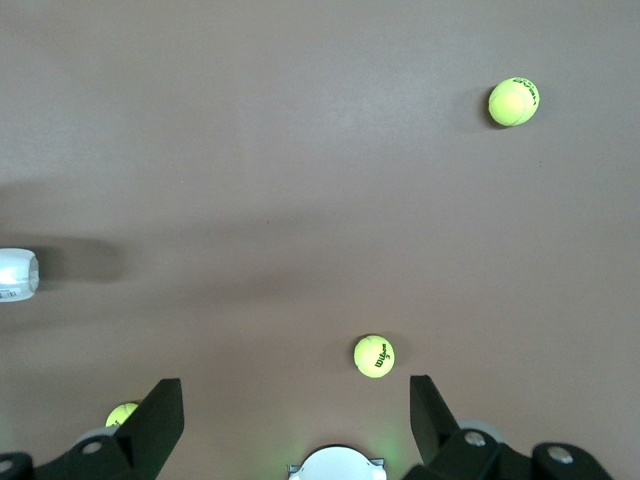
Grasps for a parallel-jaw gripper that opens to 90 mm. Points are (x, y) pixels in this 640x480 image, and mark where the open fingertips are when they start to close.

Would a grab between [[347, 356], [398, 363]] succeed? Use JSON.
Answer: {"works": true}

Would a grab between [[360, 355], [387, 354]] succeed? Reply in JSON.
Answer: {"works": false, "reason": "too_narrow"}

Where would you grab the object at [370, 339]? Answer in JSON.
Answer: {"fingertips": [[349, 359], [398, 349]]}

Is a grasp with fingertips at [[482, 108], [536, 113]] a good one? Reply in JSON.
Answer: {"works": true}

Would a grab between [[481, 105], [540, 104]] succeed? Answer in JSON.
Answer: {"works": true}

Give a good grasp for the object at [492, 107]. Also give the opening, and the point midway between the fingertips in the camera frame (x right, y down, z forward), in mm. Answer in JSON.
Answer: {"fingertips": [[505, 73], [514, 132]], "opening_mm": 85, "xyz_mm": [274, -202, 562]}

